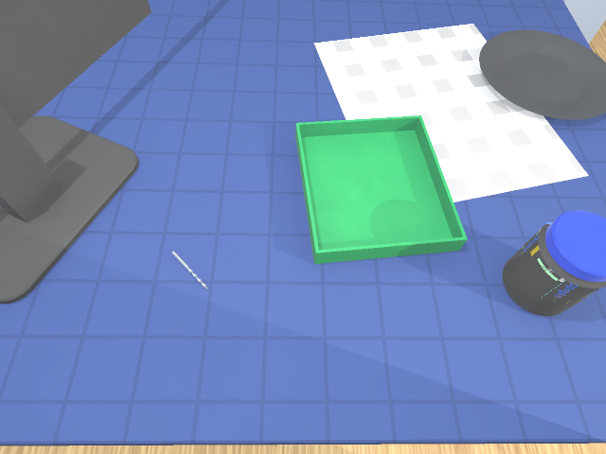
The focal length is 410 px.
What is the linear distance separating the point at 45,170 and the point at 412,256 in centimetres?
40.9

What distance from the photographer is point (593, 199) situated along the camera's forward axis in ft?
1.67

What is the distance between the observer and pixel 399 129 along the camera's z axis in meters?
0.55

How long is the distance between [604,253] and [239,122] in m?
0.43

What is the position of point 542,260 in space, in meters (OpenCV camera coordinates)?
(0.216, 0.030, 0.374)

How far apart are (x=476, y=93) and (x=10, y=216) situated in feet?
2.03

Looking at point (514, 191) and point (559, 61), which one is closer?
point (514, 191)

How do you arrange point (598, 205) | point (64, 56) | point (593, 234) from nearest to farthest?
1. point (593, 234)
2. point (64, 56)
3. point (598, 205)

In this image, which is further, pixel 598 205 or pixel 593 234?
pixel 598 205

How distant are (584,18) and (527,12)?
157.7 cm

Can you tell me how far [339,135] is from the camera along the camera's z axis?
542 millimetres

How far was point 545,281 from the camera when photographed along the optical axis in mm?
379

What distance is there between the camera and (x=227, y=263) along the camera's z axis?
44.5 cm

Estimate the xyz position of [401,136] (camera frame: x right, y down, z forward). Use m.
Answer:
(0.129, -0.119, 0.545)

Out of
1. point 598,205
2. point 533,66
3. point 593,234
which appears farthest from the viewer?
point 533,66

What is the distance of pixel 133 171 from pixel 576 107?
0.60 meters

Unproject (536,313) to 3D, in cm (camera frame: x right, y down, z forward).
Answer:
(23.7, 8.8, 41.9)

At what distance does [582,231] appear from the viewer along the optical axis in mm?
365

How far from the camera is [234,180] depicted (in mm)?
503

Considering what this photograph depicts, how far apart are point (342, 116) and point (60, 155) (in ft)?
1.18

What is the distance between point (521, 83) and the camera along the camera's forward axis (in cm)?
60.8

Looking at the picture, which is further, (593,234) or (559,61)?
(559,61)

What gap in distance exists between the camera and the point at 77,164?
19.45 inches
